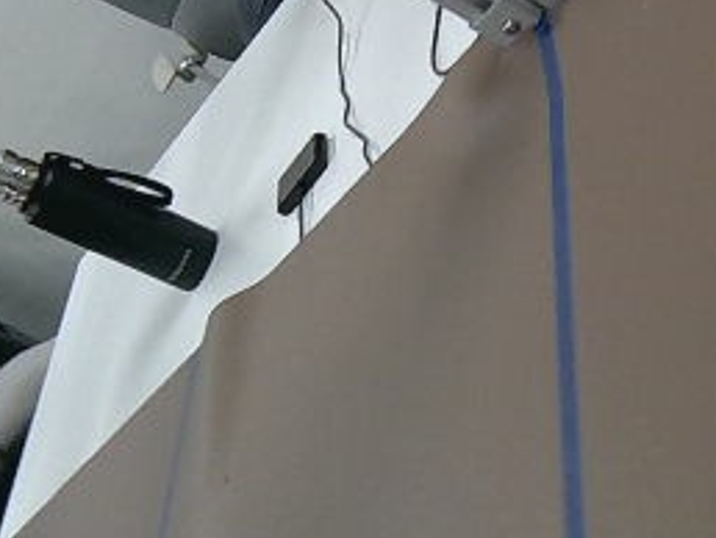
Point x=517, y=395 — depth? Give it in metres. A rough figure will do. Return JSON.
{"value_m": 0.53}
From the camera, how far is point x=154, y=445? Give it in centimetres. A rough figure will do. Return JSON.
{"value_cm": 92}
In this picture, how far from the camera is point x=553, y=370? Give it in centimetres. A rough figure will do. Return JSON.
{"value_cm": 51}
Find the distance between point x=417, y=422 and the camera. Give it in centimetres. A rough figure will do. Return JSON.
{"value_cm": 60}
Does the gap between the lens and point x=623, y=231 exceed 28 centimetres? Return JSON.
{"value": true}
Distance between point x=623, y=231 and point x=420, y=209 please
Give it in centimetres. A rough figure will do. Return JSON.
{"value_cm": 20}
